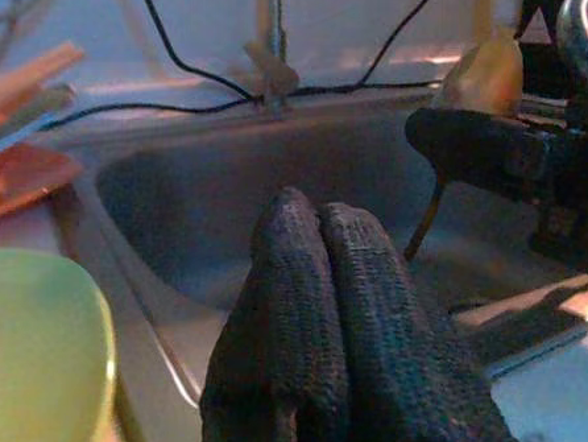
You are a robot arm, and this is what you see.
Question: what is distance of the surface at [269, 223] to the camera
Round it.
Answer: Close to 8 cm.

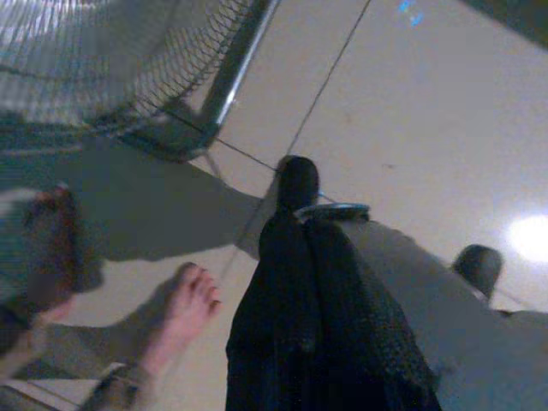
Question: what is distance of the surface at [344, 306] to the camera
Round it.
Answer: Close to 6 cm.

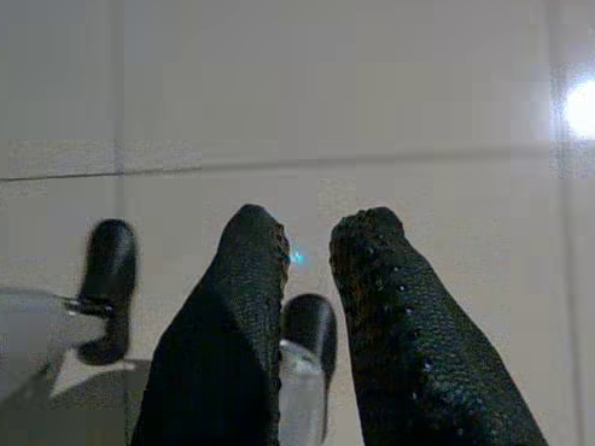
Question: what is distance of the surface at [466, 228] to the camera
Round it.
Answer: Close to 61 cm.

